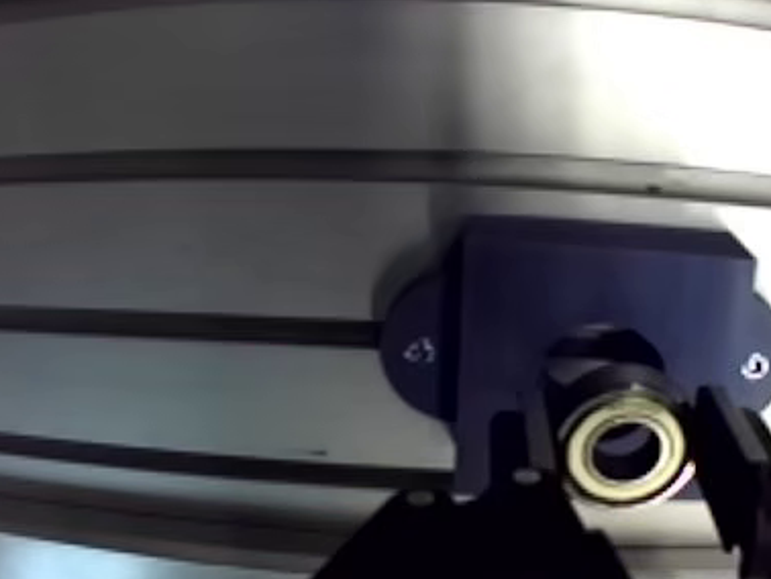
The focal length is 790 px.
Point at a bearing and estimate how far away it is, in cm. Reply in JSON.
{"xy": [596, 451], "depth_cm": 18.0}
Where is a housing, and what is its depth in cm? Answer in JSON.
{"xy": [606, 288], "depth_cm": 19.4}
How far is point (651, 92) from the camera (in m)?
0.196
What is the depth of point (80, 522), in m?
0.251
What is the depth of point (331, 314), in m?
0.222
